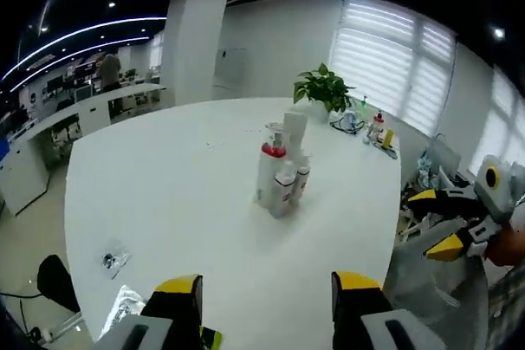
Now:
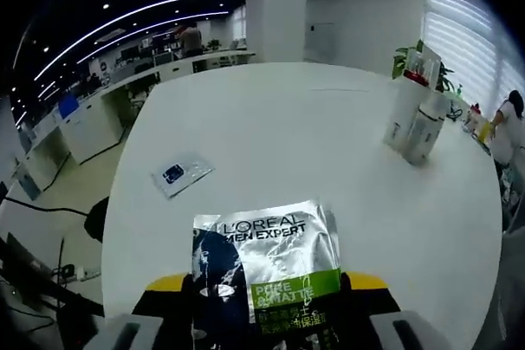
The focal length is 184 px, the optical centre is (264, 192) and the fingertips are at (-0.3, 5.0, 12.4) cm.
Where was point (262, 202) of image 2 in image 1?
[164, 274]
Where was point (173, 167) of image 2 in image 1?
[107, 255]
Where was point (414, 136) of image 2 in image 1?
[273, 199]
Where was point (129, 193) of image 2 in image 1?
[86, 275]
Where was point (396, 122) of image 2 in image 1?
[259, 188]
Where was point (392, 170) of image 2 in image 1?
[256, 231]
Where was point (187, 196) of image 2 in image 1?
[121, 277]
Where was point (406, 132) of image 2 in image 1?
[268, 195]
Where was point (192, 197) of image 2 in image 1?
[124, 278]
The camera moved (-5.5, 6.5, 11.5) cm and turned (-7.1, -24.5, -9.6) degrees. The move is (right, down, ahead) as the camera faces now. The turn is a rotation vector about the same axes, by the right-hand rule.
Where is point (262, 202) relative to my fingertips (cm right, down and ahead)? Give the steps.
Same point in image 1: (164, 274)
Lens distortion: too large to triangulate
Depth by eye ~ 16.1 cm
Right of the camera = (x - centre x) * depth / focal length = (262 - 264) * 16.1 / 184 = -0.2 cm
Down from the camera = (y - centre y) * depth / focal length = (202 - 192) * 16.1 / 184 = 0.9 cm
Offset = (right, down, depth) - fingertips = (-0.2, 0.9, 16.1) - (-0.3, 5.0, 12.4) = (0.1, -4.1, 3.7) cm
If I closed now, would that point be between the fingertips? no
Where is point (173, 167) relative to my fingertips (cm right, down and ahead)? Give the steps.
Same point in image 1: (107, 255)
Lens distortion: too large to triangulate
Depth by eye ~ 19.7 cm
Right of the camera ~ -10.7 cm
Down from the camera ~ -3.0 cm
Offset = (right, down, depth) - fingertips = (-10.7, -3.0, 19.7) - (-0.3, 5.0, 12.4) = (-10.4, -8.0, 7.3) cm
If I closed now, would that point be between the fingertips? no
